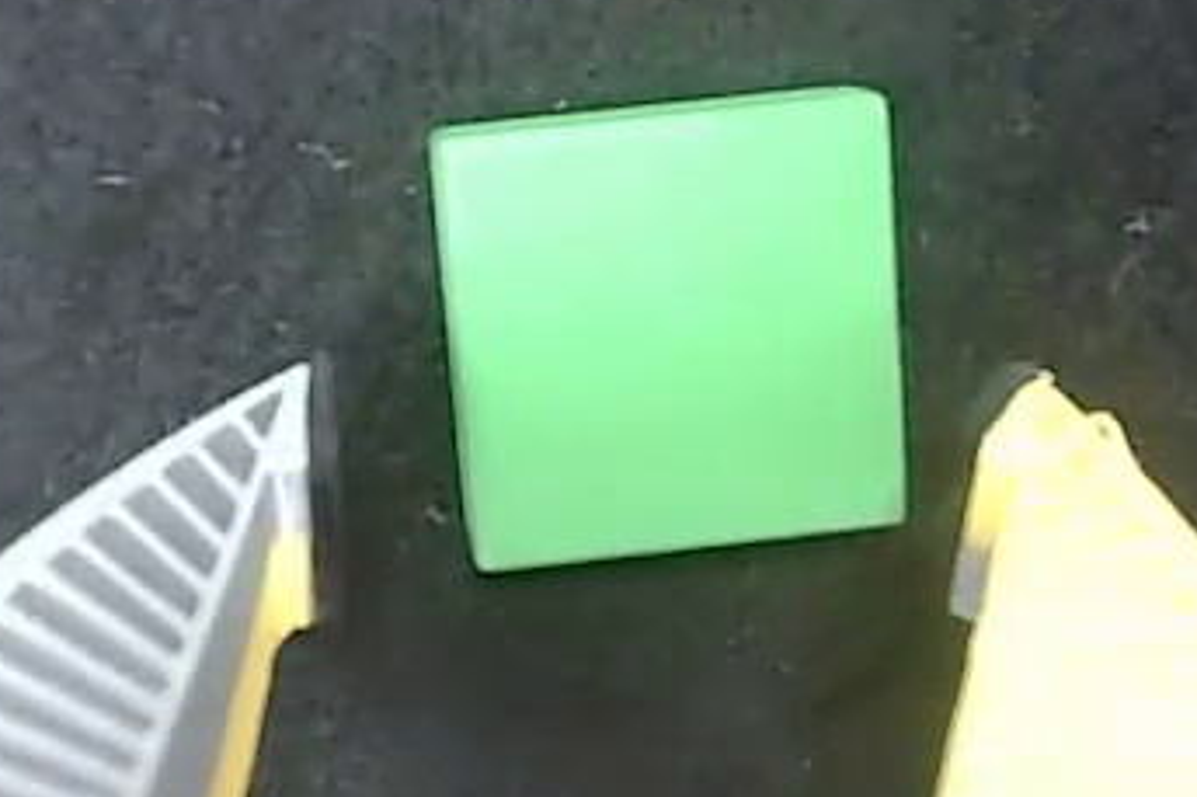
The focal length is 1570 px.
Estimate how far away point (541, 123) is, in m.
0.13
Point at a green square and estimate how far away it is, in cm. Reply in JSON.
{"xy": [666, 321], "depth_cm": 13.0}
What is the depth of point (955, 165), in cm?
14.1
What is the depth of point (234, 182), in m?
0.14
